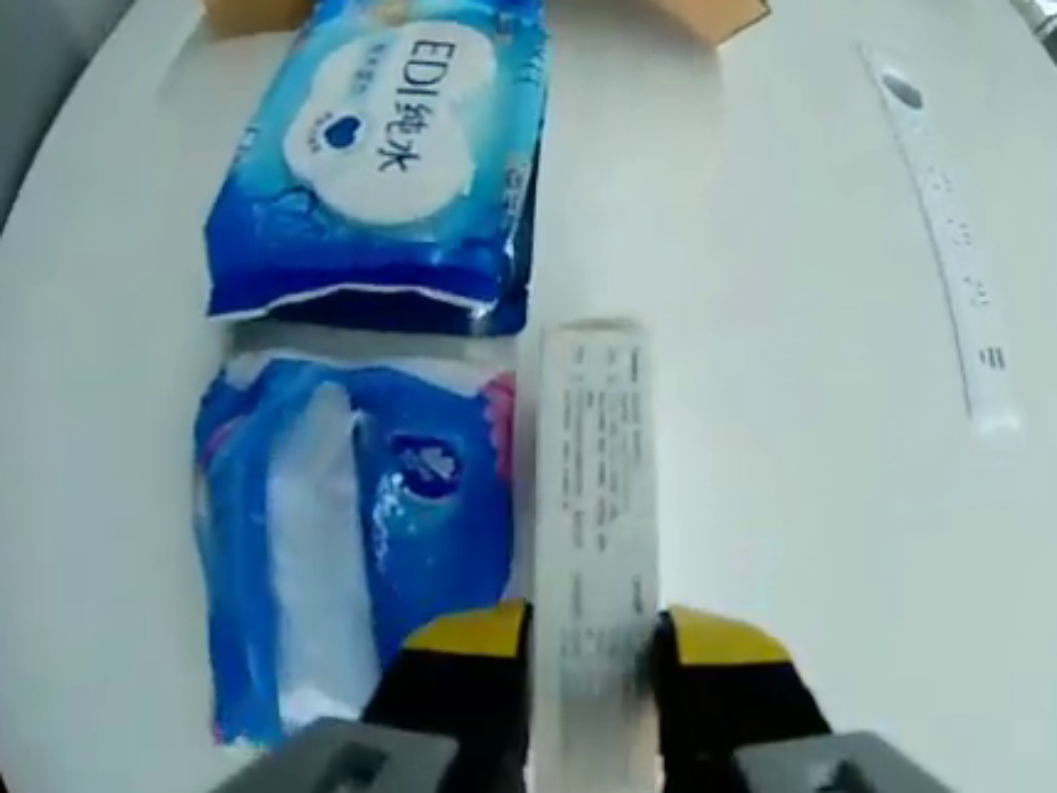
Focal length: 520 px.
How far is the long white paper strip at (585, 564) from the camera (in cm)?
11.3
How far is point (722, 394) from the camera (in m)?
0.201
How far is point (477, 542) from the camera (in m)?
0.116
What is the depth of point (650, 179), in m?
0.223
